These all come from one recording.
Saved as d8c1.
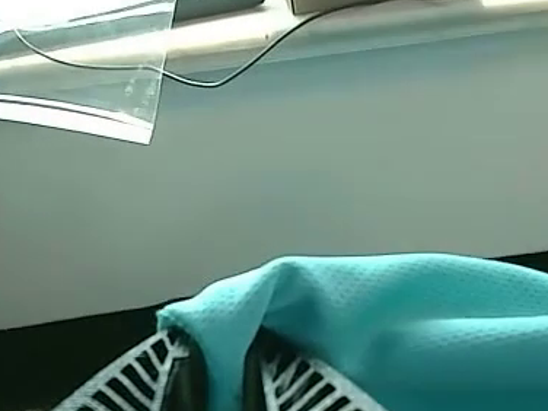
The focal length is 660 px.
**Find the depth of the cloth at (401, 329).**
0.132 metres.

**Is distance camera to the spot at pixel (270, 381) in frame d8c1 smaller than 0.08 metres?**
Nope.

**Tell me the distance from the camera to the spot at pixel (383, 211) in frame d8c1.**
0.641 metres.

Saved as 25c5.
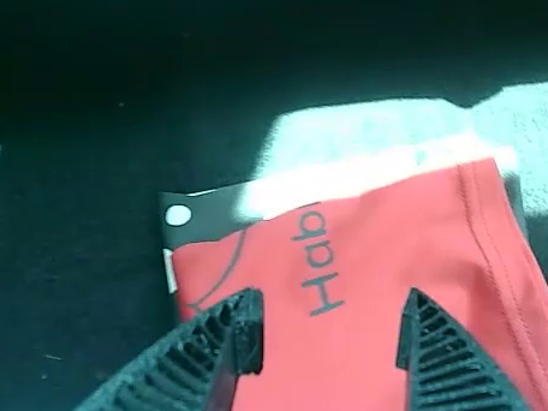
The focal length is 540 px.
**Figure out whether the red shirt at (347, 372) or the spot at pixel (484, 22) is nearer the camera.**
The red shirt at (347, 372).

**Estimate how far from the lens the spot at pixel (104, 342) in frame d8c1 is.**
0.664 metres.

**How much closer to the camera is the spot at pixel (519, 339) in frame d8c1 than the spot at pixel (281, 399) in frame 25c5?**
0.087 metres.

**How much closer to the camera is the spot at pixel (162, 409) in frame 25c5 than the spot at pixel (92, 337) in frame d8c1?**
0.579 metres.

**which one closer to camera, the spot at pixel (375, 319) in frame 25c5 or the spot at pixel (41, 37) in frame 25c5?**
The spot at pixel (375, 319) in frame 25c5.

